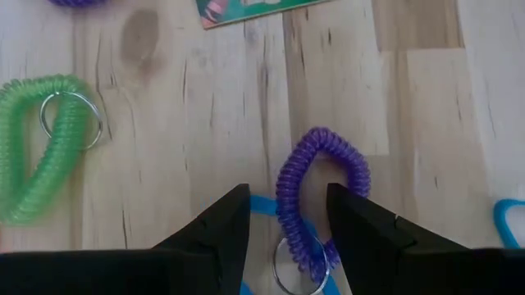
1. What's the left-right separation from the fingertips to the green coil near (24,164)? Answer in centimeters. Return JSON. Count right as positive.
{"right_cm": -11.2}
